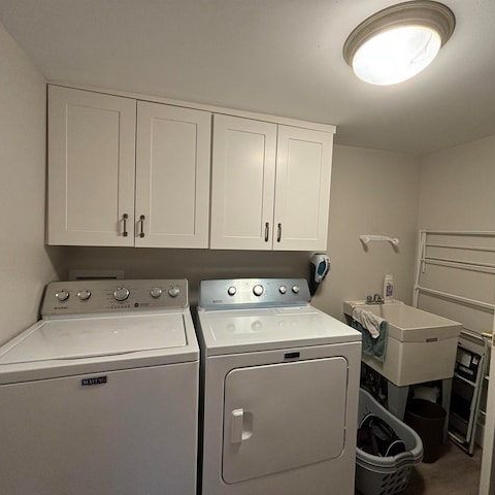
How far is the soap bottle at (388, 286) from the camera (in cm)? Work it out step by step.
Edges: (389, 274), (387, 301)
Real span ≈ 24.7 cm
Span in pixels = √((389 − 387)² + (301 − 274)²) = 27 px
Focal length ≈ 280 px
Distance from the camera = focal length × real span ÷ span in pixels = 280 × 24.7 ÷ 27 = 256.1 cm
